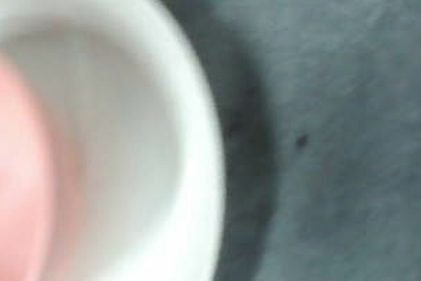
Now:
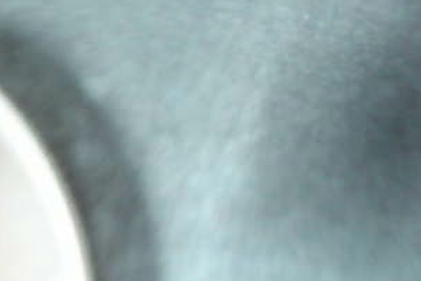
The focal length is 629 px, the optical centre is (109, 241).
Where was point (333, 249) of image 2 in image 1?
[112, 47]
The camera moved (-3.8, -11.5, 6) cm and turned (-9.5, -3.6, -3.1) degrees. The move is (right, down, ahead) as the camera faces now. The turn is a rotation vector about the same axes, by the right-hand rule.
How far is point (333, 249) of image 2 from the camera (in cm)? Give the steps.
In image 1: (112, 47)
Lens distortion: small
Corrected for the turn = (112, 47) rotated by (9.5, 3.6, 3.1) degrees = (167, -74)
Parallax in y = -74 − 249 = -323 px
Pixels from centre = -74 − 241 = -315 px
Depth = (focal length × move down − pixels from centre × move ahead) / parallax = (629 × (-11.5) − (-315) × 6) / (-323) = (-7233.5 − (-1890)) / (-323) = -5343.5 / (-323) = 16.5 cm
